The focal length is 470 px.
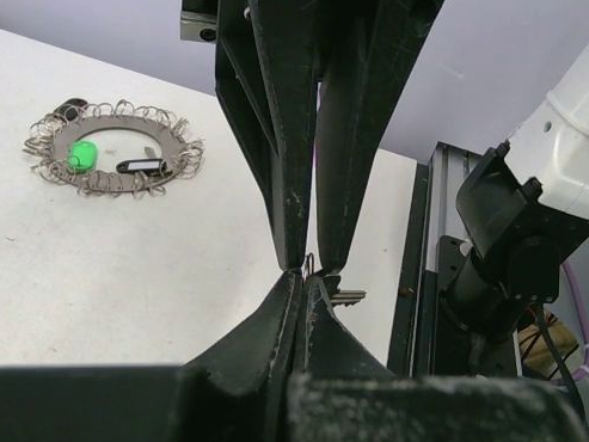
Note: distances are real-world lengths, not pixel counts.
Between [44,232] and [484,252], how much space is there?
0.34 m

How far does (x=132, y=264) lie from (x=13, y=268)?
0.08m

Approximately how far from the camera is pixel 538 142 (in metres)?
0.29

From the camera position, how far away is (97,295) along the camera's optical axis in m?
0.35

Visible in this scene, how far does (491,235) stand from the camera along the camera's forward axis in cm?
31.0

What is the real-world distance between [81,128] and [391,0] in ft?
1.53

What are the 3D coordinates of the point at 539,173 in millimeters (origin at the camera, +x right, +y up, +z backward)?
(152, 29, -284)

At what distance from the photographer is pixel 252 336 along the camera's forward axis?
0.09 meters

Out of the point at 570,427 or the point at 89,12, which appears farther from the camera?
the point at 89,12

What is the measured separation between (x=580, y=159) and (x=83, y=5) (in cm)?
65.2

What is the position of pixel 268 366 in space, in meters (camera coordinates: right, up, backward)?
(-0.004, -0.024, -0.078)

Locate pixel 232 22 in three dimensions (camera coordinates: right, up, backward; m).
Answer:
(-0.019, 0.061, -0.145)

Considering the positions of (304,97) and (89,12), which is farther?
(89,12)

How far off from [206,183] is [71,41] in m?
0.39

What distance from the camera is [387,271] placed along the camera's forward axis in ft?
1.42

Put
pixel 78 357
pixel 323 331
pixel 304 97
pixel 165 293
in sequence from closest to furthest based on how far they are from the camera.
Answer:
1. pixel 323 331
2. pixel 304 97
3. pixel 78 357
4. pixel 165 293

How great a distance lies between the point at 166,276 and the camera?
0.38 metres

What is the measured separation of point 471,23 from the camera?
538 mm

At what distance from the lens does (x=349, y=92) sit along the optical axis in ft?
0.43

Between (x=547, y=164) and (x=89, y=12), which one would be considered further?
(x=89, y=12)

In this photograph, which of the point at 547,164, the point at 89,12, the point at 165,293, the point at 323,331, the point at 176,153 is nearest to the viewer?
the point at 323,331

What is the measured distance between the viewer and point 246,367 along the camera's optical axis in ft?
0.25

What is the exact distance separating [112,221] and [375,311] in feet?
0.79
